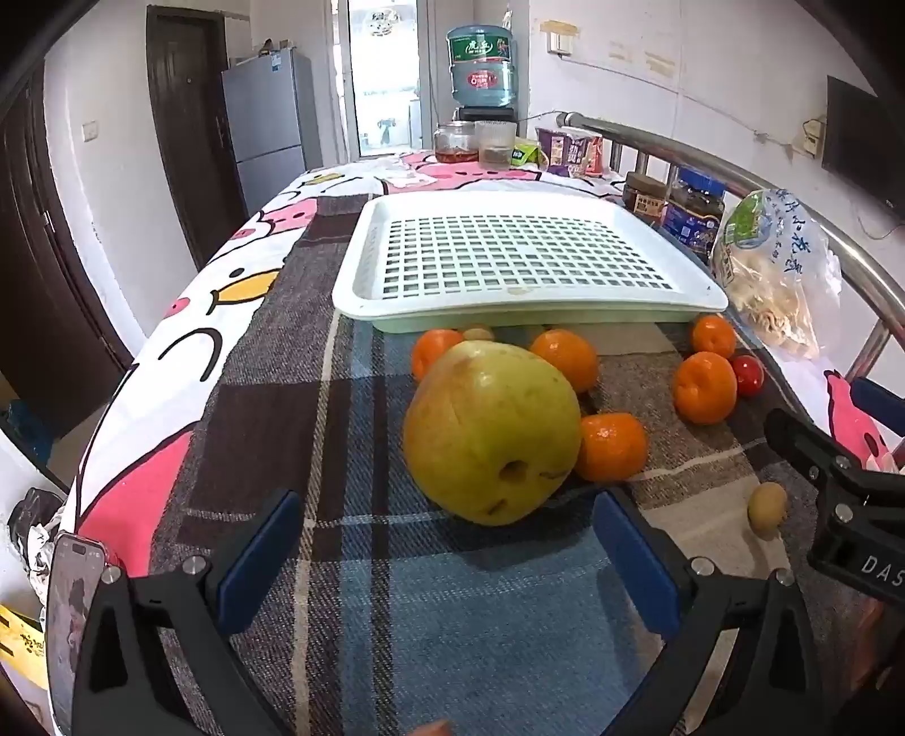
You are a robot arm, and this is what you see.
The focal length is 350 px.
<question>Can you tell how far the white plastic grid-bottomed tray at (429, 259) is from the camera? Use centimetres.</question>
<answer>It's roughly 29.6 cm from the lens.</answer>
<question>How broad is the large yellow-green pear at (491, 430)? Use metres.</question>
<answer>It measures about 0.066 m.</answer>
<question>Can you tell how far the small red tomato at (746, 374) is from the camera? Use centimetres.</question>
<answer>I'd say 18.1 cm.</answer>
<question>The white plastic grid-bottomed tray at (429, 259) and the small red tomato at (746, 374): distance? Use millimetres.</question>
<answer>That's roughly 279 mm.</answer>
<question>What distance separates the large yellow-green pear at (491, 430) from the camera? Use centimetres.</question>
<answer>It's 11.1 cm away.</answer>
